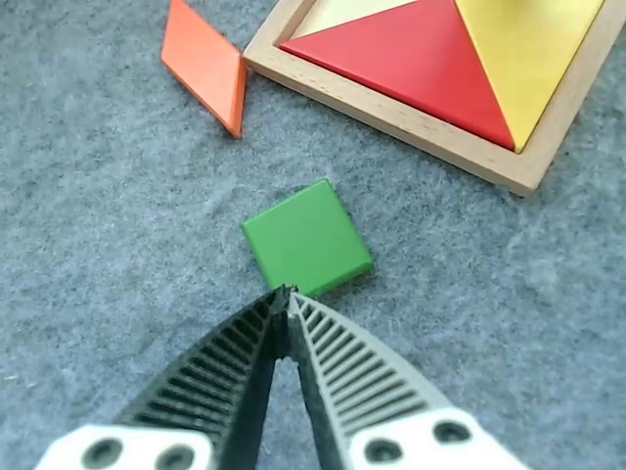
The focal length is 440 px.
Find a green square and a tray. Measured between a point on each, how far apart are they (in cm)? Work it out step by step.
Green square: at (308, 239), depth ~ 15.1 cm
Tray: at (391, 118), depth ~ 16.0 cm
Difference in the image plane ~ 5.3 cm
Depth difference = 16.0 - 15.1 = 0.9 cm
Total distance = sqrt(difference in the image plane**2 + depth difference**2) = sqrt(5.3**2 + 0.9**2) = 5.4 cm
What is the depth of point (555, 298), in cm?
14.1
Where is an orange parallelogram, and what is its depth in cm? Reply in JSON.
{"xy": [203, 64], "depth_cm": 17.9}
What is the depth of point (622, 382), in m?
0.131
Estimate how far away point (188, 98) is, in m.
0.187
